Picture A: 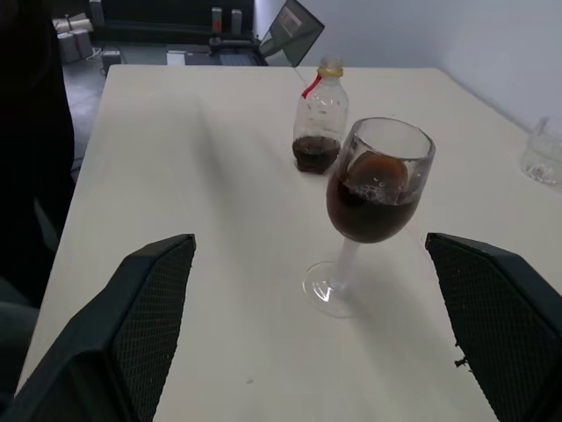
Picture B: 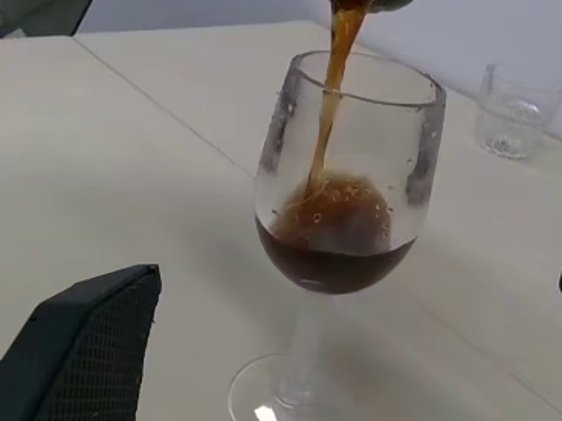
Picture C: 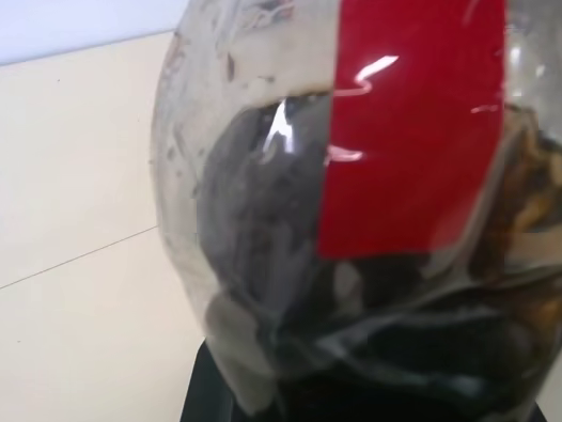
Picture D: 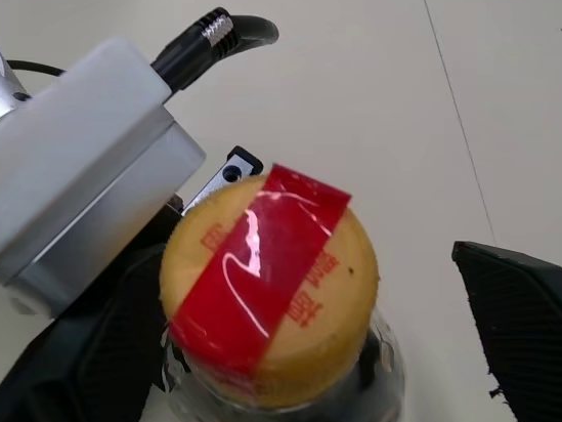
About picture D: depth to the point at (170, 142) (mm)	79
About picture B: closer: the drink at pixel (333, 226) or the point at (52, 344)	point at (52, 344)
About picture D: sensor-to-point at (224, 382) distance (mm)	61
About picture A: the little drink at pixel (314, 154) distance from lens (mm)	471
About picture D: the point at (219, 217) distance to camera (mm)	66
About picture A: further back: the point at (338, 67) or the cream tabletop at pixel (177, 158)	cream tabletop at pixel (177, 158)
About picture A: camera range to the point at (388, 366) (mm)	301
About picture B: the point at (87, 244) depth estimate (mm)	396
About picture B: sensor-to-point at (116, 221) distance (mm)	423
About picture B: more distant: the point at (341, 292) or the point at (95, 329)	point at (341, 292)
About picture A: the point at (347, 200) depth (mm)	258
